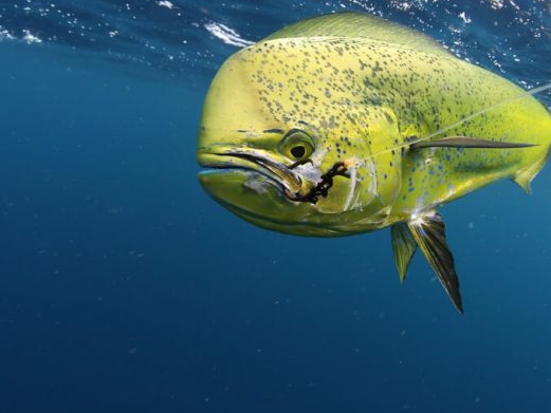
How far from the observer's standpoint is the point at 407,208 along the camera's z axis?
212 centimetres

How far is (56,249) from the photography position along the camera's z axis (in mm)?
39686

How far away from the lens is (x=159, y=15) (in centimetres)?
2061

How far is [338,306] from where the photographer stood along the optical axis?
1674 inches

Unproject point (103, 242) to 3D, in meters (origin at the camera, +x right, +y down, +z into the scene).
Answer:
(-15.90, 3.29, 44.02)

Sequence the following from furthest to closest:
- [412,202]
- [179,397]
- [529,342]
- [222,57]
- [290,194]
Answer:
[529,342]
[222,57]
[179,397]
[412,202]
[290,194]

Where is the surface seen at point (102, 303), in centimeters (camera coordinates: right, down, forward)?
(-1064, 595, 2943)

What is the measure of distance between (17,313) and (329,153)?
29.9 m

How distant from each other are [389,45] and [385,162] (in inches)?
26.6

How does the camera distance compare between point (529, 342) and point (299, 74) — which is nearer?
point (299, 74)

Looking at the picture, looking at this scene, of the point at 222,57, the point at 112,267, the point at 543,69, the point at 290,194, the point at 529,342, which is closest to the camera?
the point at 290,194

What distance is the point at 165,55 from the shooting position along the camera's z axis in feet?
94.9

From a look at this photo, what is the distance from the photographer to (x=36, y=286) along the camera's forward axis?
32.0 metres

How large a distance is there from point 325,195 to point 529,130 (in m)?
1.55

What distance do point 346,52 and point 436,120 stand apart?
0.53 meters

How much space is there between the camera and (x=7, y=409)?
738 inches

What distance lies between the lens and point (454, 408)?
28.7 metres

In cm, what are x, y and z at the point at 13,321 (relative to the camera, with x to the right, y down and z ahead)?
(-1402, 614, 2557)

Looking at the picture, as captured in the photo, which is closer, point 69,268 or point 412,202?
point 412,202

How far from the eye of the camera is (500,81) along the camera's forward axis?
2587 mm

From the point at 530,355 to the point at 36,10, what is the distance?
163 ft

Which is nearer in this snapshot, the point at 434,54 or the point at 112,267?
the point at 434,54

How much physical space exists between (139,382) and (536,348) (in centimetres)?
4440
